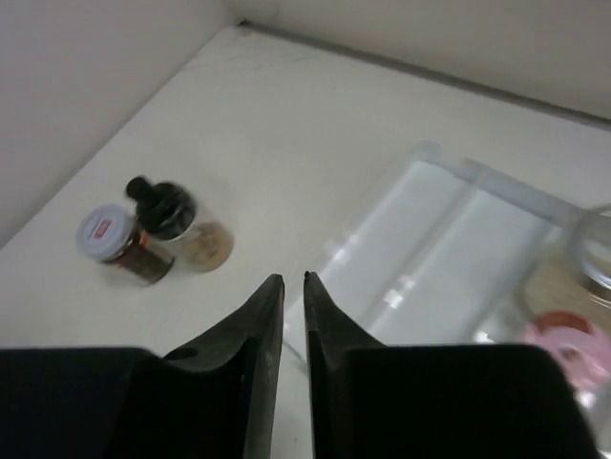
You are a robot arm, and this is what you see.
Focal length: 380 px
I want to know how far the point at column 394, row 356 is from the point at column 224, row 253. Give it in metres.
I'd say 0.421 m.
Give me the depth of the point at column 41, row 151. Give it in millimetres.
Roughly 557 mm.
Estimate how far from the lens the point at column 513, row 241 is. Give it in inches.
Approximately 14.5 in.
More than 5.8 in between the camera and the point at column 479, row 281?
Yes
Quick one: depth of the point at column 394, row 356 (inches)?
Roughly 1.3 in from the viewpoint.
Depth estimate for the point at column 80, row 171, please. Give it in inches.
23.6 in from the camera.
